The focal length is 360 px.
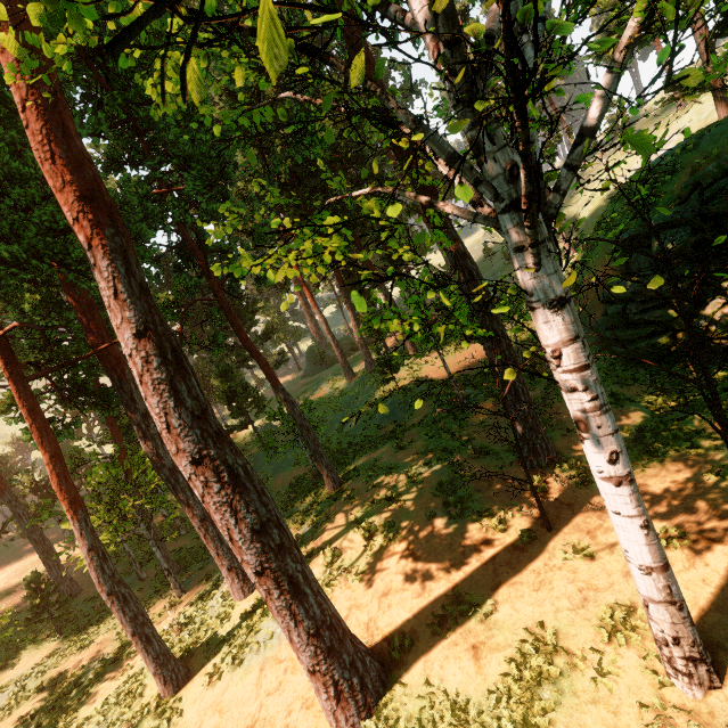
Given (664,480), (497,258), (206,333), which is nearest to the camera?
(664,480)

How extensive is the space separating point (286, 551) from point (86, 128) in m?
11.4

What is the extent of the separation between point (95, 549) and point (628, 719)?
42.1ft

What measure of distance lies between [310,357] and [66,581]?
3829 cm

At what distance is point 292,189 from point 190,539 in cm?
2776

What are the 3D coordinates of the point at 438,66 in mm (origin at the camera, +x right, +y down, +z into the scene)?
(938, -3767, 4627)

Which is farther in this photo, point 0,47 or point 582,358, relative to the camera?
point 0,47

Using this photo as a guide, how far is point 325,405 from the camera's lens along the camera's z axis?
34.7 m

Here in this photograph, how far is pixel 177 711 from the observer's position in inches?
406

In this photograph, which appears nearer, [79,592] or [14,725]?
[14,725]

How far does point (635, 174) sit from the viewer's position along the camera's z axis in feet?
61.7

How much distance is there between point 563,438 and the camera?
13843 mm

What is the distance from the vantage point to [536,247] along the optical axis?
470cm

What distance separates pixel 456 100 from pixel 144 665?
748 inches

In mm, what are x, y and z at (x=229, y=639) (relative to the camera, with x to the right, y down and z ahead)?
(-4297, 8814, 11637)

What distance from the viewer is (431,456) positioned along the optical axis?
1653 centimetres

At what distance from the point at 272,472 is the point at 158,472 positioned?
59.4 ft

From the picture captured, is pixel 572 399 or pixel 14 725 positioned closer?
pixel 572 399

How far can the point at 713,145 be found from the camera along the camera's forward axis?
1556 cm

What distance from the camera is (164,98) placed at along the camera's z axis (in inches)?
30.5

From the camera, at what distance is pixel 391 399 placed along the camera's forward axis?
25742 millimetres

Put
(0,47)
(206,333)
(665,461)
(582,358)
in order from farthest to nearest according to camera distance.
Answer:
(206,333) → (665,461) → (0,47) → (582,358)

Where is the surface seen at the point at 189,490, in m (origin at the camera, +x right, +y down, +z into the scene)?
(-6.20, 4.50, 12.97)
